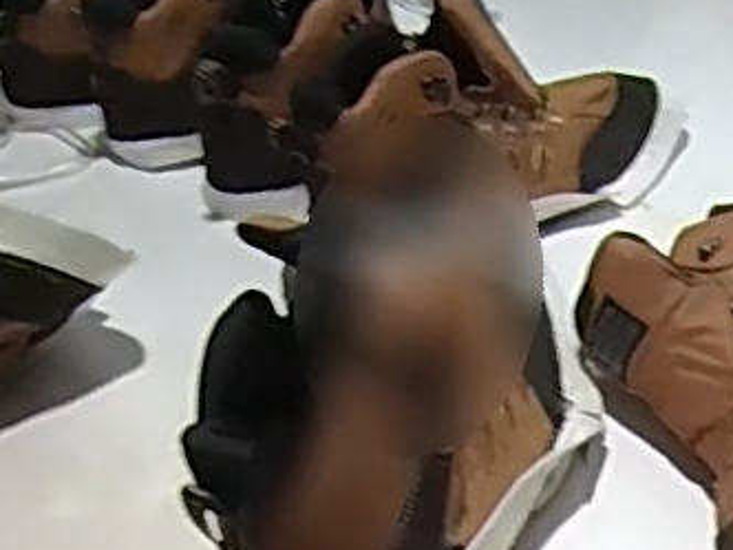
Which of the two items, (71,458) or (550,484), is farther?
(71,458)

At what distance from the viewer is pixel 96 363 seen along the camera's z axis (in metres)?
0.79

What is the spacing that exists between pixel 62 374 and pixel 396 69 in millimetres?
276

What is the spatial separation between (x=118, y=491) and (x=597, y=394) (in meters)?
0.25

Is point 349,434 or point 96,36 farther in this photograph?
point 96,36

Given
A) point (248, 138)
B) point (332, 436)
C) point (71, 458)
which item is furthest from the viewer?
point (248, 138)

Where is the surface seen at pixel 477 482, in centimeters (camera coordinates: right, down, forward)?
(5.0, 9.2, 54.9)

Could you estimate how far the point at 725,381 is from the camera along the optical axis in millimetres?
570

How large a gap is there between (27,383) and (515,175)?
0.33 metres

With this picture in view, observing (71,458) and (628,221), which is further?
(628,221)

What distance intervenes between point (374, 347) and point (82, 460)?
0.725 feet

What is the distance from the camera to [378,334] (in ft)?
1.69

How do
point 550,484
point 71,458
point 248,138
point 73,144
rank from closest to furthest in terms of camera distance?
point 550,484 → point 71,458 → point 248,138 → point 73,144

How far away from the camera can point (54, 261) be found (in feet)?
2.25

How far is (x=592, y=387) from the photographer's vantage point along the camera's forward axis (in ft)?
2.13

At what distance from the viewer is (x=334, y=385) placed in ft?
1.65

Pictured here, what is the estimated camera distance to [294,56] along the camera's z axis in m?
0.82

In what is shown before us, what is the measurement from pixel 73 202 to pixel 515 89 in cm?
36.4

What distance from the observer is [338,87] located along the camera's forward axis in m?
0.84

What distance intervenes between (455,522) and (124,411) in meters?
0.23

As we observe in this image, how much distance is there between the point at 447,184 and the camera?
0.80 m

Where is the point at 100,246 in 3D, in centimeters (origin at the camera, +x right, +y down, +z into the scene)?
(-14.8, -1.6, 70.1)

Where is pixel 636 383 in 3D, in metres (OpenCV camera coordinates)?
(0.136, 0.054, 0.613)
